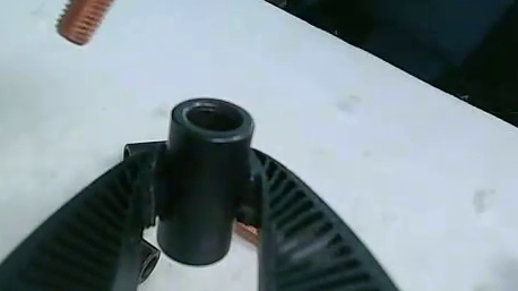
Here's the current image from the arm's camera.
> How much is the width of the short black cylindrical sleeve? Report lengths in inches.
0.9 inches.
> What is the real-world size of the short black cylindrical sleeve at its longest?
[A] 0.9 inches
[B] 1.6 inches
[B] 1.6 inches
